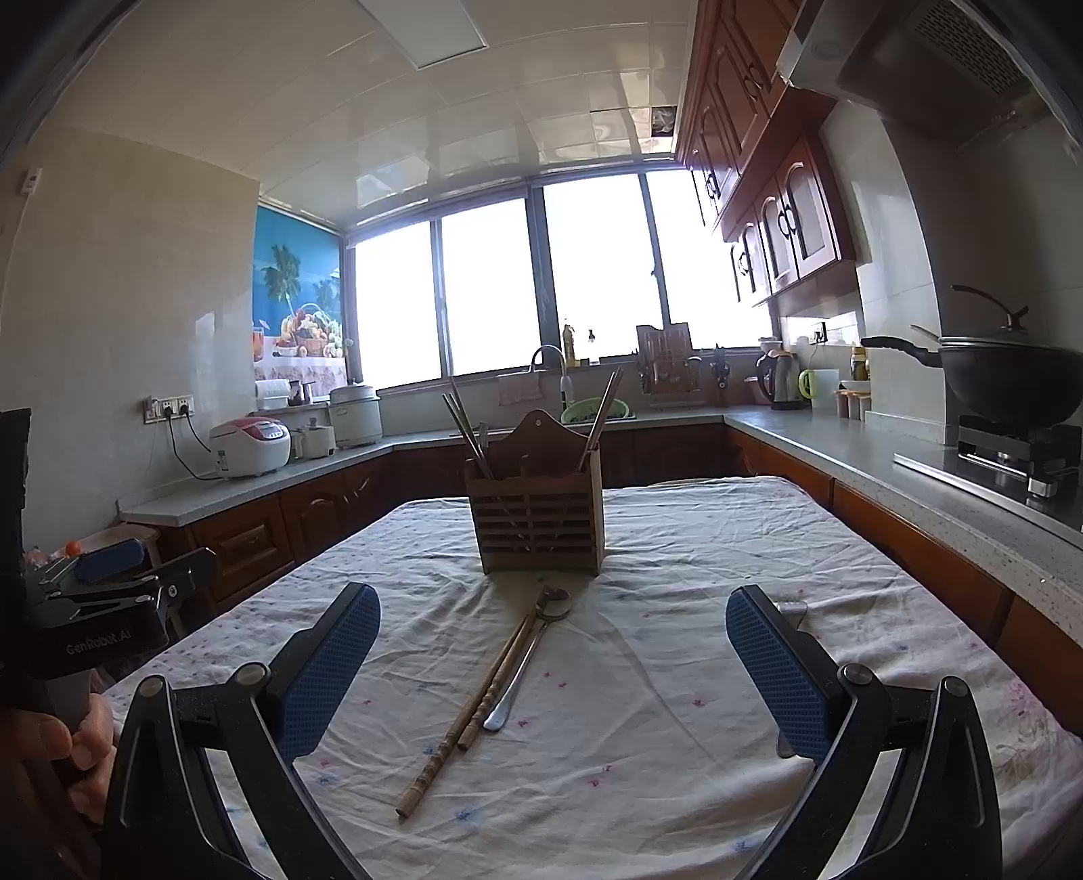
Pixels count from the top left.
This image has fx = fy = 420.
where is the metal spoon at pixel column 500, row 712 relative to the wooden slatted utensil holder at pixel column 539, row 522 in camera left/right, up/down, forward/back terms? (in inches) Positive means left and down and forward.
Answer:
(+0.8, +4.2, -8.7)
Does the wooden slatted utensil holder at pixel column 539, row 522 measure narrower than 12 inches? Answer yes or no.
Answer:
Yes.
